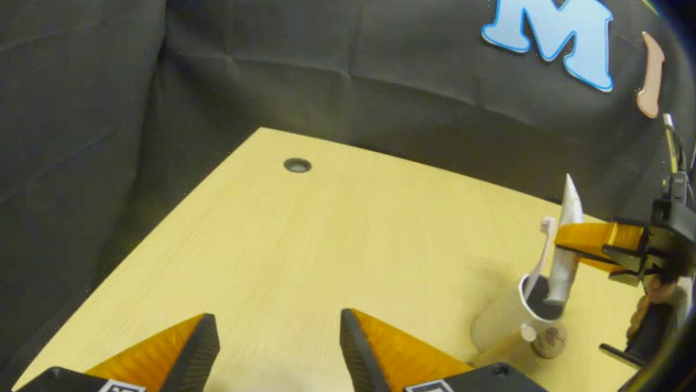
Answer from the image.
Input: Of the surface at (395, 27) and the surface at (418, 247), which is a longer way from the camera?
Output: surface at (395, 27)
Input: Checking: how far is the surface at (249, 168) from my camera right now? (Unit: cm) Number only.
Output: 53.8
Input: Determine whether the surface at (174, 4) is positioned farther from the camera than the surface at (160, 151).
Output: nope
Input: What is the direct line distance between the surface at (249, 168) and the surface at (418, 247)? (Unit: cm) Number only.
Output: 35.1
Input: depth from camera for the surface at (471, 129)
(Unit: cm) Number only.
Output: 69.4
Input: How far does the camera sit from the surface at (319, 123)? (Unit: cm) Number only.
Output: 78.7
